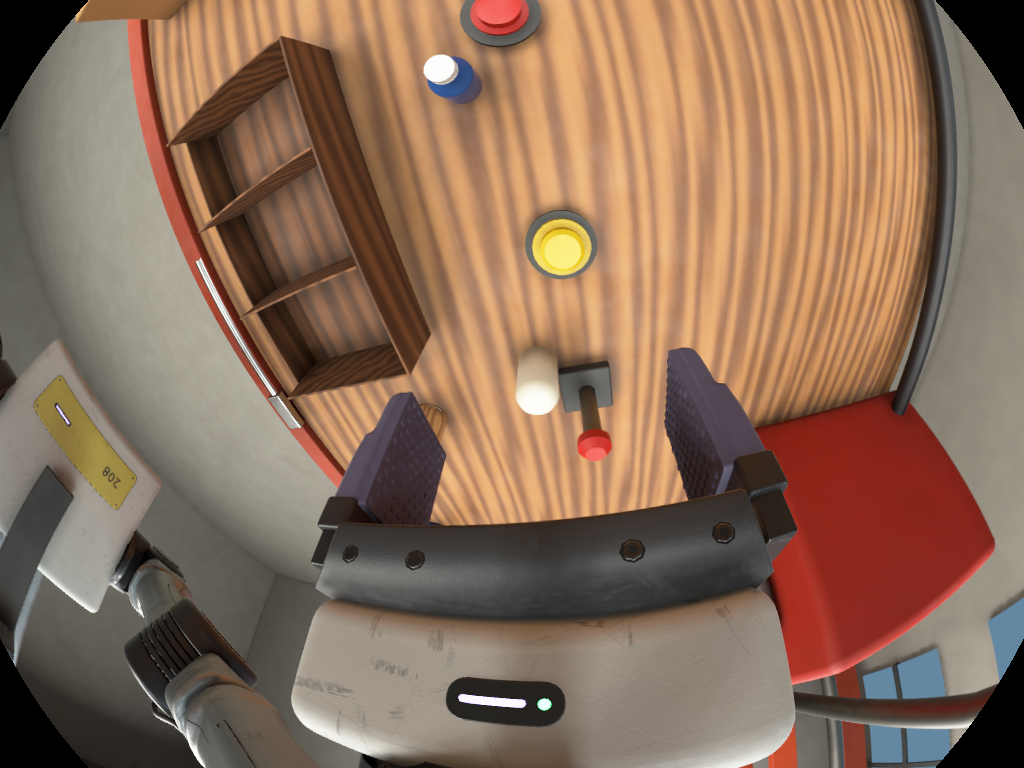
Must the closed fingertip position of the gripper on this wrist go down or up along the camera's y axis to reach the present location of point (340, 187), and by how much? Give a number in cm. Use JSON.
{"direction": "up", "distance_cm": 17.0}

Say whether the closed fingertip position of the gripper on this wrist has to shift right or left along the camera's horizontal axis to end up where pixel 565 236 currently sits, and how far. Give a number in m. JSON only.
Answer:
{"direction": "right", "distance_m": 0.034}

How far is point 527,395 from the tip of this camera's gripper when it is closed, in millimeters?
201

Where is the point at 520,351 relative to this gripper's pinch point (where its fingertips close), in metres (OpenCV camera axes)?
(-0.002, -0.047, 0.259)

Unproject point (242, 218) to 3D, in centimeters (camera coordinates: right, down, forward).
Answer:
(-31.6, -19.4, 28.4)

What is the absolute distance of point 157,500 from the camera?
275.2 centimetres

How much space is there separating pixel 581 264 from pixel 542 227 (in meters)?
0.050

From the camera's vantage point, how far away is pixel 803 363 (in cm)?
36.1

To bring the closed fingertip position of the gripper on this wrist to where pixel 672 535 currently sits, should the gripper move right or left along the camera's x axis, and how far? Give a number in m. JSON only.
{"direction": "right", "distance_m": 0.017}

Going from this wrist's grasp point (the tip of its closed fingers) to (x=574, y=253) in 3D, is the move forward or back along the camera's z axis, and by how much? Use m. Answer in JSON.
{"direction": "forward", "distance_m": 0.153}

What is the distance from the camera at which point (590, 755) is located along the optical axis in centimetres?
2.7

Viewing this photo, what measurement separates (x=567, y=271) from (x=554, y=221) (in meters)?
0.050

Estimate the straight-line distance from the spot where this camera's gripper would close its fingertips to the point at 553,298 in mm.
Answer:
239

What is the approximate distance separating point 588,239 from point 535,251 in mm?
50

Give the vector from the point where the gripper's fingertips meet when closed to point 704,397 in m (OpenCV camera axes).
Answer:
(0.043, -0.006, -0.043)

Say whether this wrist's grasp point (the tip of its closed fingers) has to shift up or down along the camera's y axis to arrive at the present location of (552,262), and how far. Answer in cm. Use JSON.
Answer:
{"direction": "up", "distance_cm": 11.7}

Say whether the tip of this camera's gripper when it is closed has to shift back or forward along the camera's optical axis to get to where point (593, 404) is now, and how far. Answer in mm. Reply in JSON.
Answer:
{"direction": "forward", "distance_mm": 230}

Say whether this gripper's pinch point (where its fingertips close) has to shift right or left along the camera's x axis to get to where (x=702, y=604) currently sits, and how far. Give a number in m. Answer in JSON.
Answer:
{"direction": "right", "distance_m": 0.020}

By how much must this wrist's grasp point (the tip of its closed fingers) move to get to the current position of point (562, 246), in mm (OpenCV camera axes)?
(32, -129, 150)

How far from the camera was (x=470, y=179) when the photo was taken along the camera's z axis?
0.904 ft
